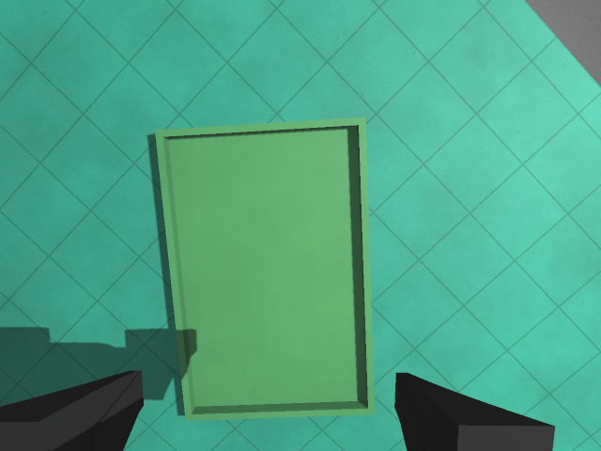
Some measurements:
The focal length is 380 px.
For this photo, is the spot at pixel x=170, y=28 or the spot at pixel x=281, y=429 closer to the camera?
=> spot at pixel x=170, y=28
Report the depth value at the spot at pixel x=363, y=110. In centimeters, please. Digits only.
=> 23.1
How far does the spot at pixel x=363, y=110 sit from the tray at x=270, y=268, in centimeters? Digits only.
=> 11.4
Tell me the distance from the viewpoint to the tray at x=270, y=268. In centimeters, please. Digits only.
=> 24.3
